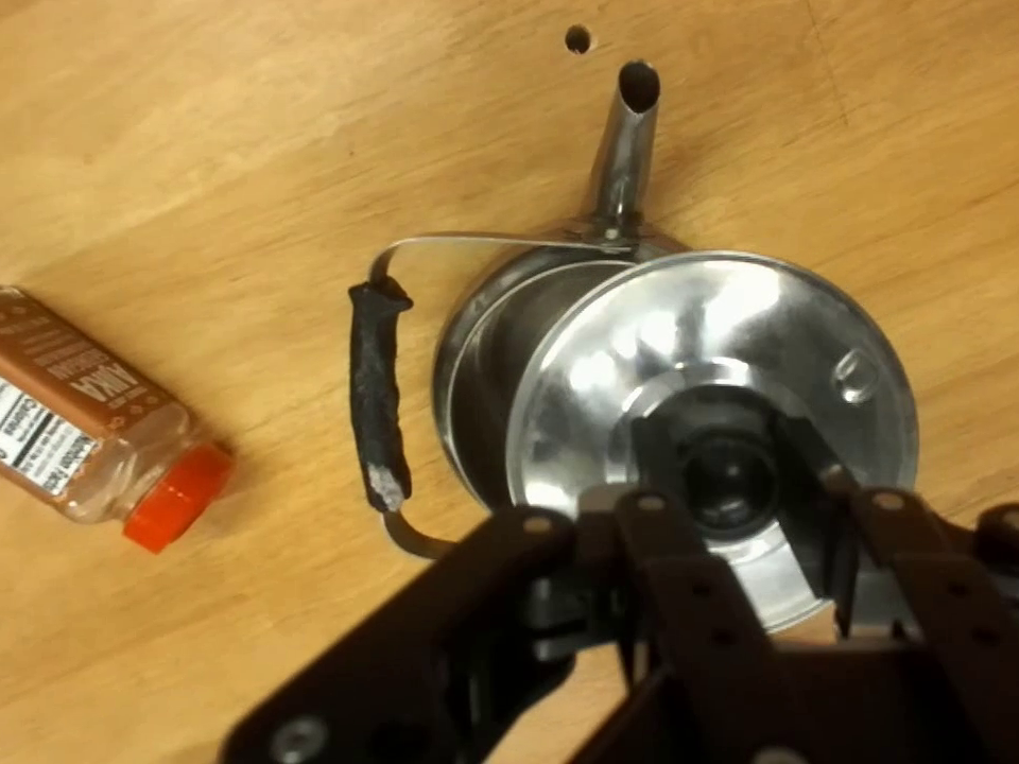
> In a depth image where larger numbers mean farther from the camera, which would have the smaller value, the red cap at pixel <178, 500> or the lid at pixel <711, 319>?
The lid
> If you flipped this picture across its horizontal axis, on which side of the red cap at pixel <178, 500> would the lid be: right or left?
Right
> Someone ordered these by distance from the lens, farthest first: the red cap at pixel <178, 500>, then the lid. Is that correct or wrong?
Correct
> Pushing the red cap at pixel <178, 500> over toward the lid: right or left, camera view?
Right
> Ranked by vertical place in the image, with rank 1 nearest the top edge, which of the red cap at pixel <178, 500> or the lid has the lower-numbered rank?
The lid
